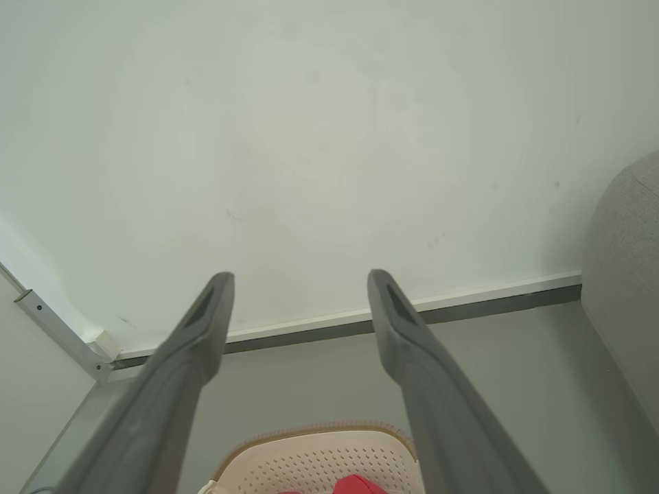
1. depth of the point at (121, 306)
I'd say 78.3 cm.
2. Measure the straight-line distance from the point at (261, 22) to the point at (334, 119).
Roughly 15.6 cm in a straight line.
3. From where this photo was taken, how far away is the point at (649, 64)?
Roughly 43.1 cm from the viewpoint.
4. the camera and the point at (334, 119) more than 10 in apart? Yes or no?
Yes
